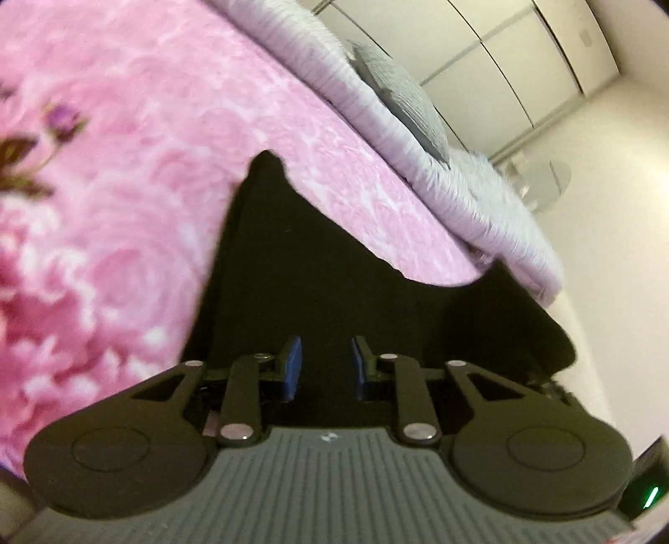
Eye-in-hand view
nearer the camera? pixel <200, 223> or pixel <134, 300>
Reply in plain English. It looks like pixel <134, 300> is nearer.
Which has the lower depth value, pixel <143, 157> or pixel <401, 184>? Reply in plain English. Pixel <143, 157> sits closer.
How distant is pixel <200, 223> from pixel <327, 44>? Reply in plain English. Somewhere around 27.3in.
